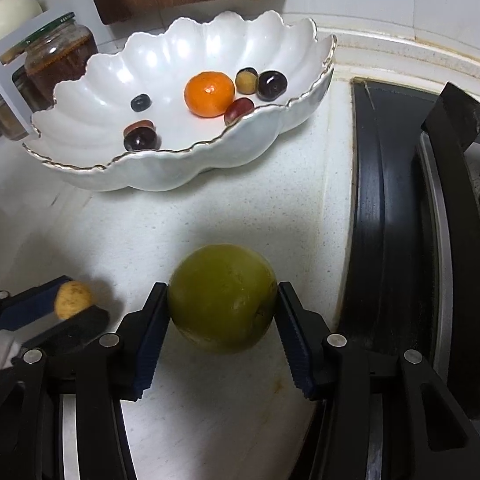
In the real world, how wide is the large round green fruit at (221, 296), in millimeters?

44 millimeters

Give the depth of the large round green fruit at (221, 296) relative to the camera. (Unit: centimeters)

9.7 centimeters

